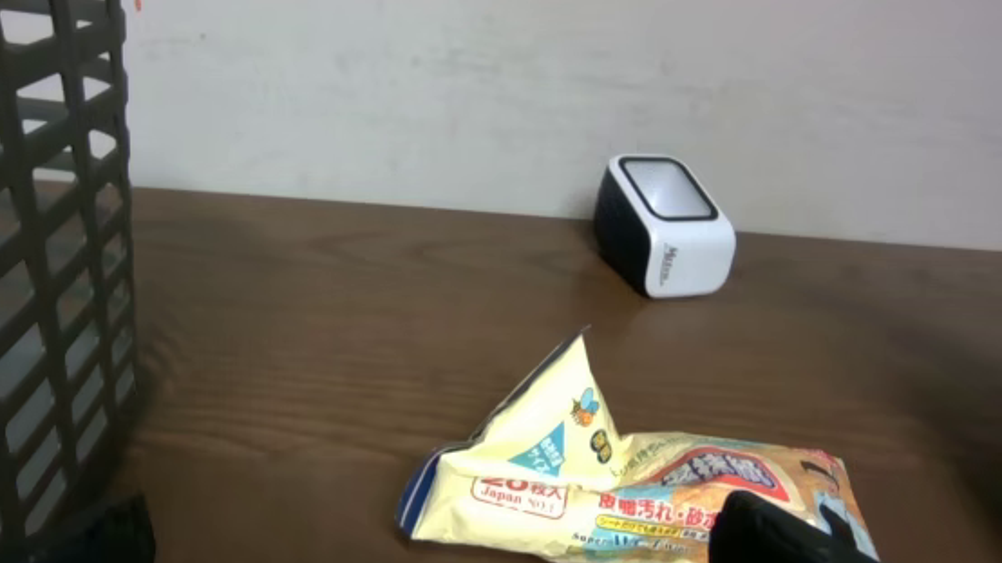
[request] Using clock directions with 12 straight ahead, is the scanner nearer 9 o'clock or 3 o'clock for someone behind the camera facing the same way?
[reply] 3 o'clock.
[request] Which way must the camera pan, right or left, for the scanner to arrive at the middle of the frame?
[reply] Right.
